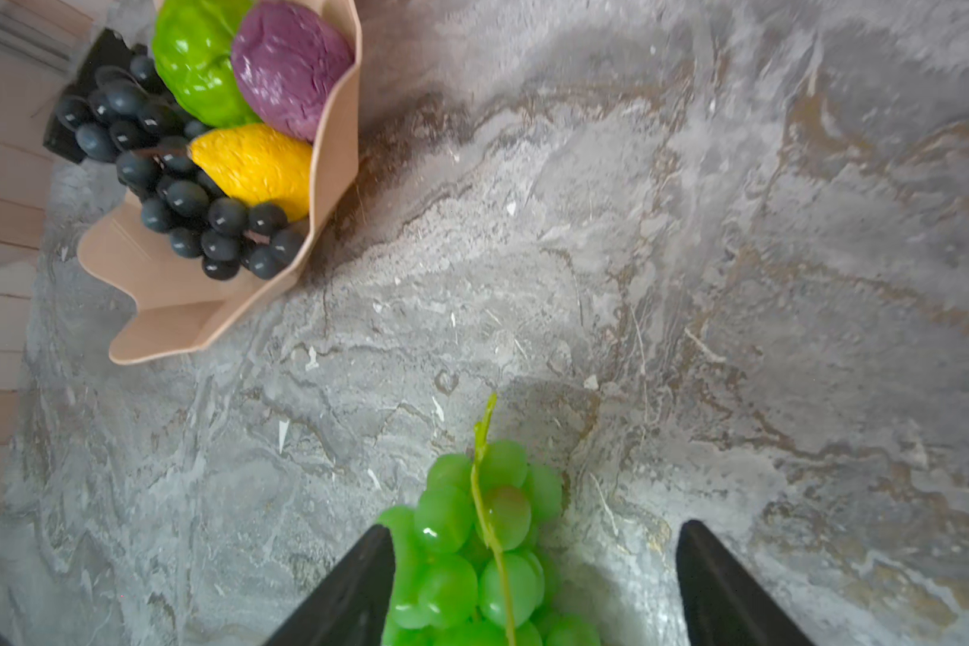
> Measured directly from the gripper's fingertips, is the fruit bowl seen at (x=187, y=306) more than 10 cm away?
Yes
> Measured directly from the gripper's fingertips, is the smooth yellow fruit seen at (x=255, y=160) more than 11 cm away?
Yes
